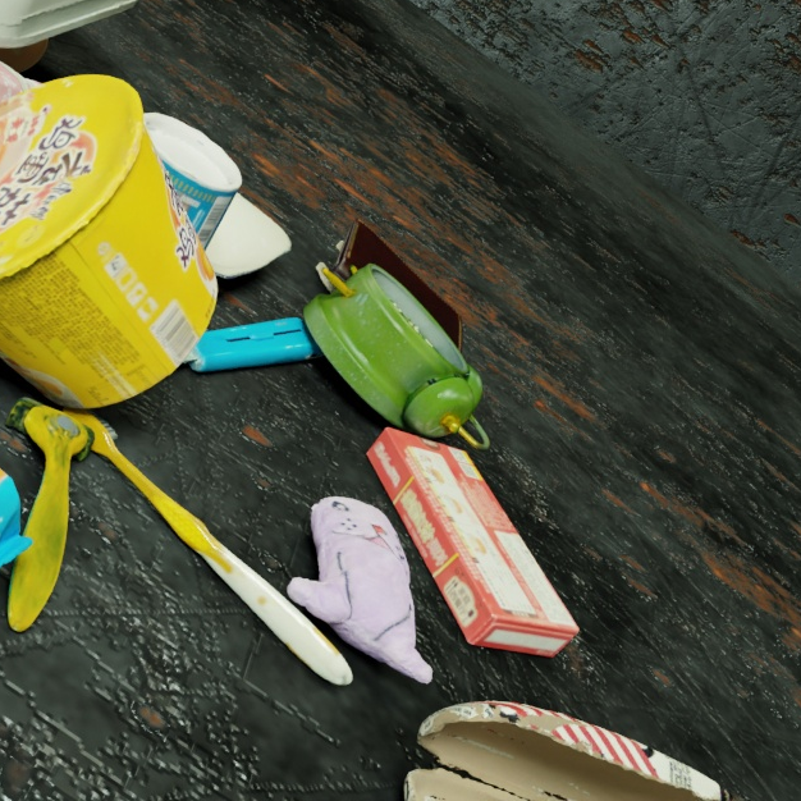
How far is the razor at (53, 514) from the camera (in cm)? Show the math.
Edge pixels: (26, 397), (26, 630)
Physical size across the view ~ 10.1 cm
Size in pixels = 630 - 397 = 233 px
Focal length ~ 1170 px
Distance = focal length * physical size / size in pixels = 1170 * 10.1 / 233 = 50.7 cm
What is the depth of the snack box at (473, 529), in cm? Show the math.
Edge pixels: (391, 428), (537, 656)
Physical size across the view ~ 16.3 cm
Size in pixels = sqrt((537 - 391)**2 + (656 - 428)**2) = 271 px
Distance = focal length * physical size / size in pixels = 1170 * 16.3 / 271 = 70.4 cm
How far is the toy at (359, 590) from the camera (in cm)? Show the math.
Edge pixels: (320, 500), (429, 682)
Physical size across the view ~ 10.8 cm
Size in pixels = sqrt((429 - 320)**2 + (682 - 500)**2) = 212 px
Distance = focal length * physical size / size in pixels = 1170 * 10.8 / 212 = 59.6 cm
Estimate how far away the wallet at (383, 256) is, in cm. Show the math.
Edge pixels: (341, 241), (462, 338)
Physical size across the view ~ 11.9 cm
Size in pixels = sqrt((462 - 341)**2 + (338 - 241)**2) = 155 px
Distance = focal length * physical size / size in pixels = 1170 * 11.9 / 155 = 89.8 cm
